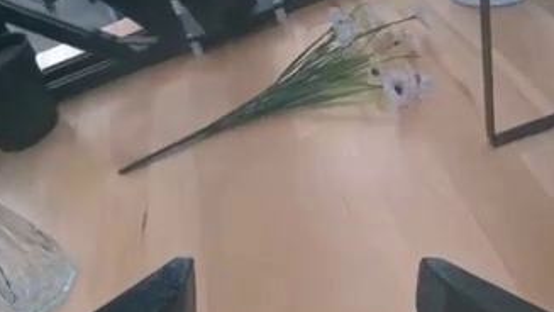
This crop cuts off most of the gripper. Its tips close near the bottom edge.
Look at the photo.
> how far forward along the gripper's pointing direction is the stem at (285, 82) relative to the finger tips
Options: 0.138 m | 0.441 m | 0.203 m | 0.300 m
0.441 m
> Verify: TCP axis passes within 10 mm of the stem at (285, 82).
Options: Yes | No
No
